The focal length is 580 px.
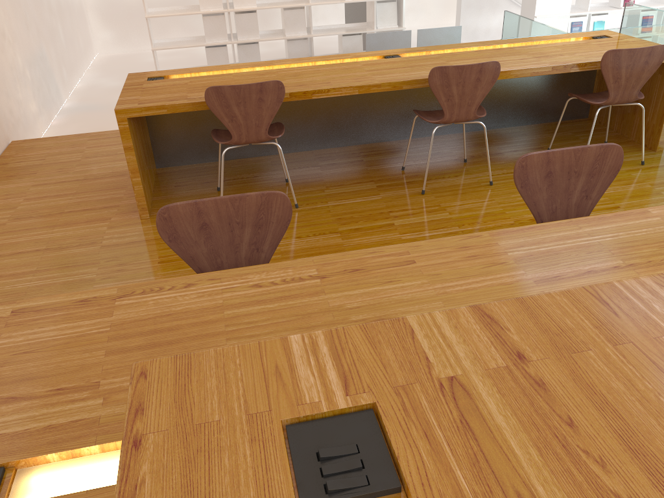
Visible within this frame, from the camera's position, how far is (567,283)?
1.37 m

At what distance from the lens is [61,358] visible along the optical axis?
1.21 m

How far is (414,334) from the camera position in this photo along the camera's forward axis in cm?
64

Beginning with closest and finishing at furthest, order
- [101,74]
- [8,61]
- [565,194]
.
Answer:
[565,194]
[8,61]
[101,74]

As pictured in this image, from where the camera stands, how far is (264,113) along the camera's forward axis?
113 inches

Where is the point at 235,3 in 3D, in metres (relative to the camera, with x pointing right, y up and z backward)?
(-1.05, 2.66, -6.24)

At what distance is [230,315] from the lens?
1.32 m

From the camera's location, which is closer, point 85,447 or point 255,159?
point 85,447

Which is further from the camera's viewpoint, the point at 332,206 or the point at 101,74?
the point at 101,74

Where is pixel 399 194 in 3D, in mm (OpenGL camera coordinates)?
(380, 304, -3227)

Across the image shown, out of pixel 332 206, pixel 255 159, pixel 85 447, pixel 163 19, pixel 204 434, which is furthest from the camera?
pixel 163 19

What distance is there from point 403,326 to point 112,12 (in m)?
10.6

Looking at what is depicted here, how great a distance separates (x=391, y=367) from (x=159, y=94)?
273 centimetres

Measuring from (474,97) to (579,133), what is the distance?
1.33 meters

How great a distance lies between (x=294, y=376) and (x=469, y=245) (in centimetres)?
104

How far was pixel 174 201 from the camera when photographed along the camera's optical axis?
3.28 m

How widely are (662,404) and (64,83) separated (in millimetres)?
8249

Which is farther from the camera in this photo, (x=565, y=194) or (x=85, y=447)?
(x=565, y=194)

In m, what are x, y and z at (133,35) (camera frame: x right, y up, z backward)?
(-3.41, 3.68, -9.90)

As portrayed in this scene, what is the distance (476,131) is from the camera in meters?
4.06

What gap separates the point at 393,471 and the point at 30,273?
2.62 m

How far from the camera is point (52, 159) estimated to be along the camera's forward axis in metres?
4.84

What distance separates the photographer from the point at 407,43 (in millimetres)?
5627
